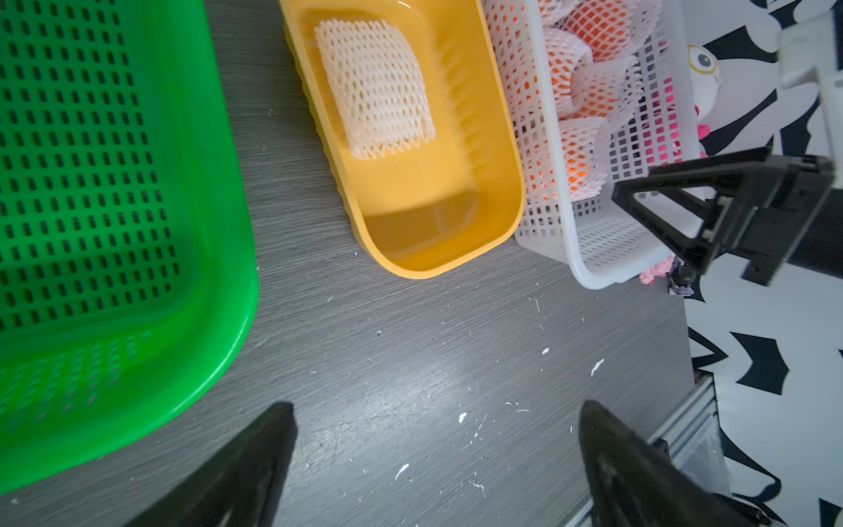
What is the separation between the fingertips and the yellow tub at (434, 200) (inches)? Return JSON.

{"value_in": 9}

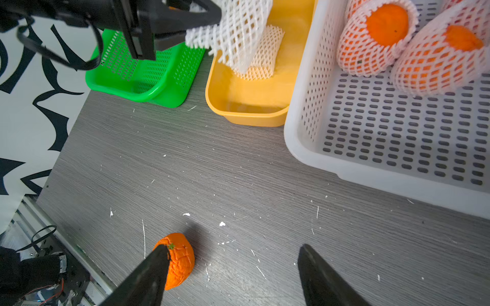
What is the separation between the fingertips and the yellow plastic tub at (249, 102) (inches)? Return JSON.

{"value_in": 11}

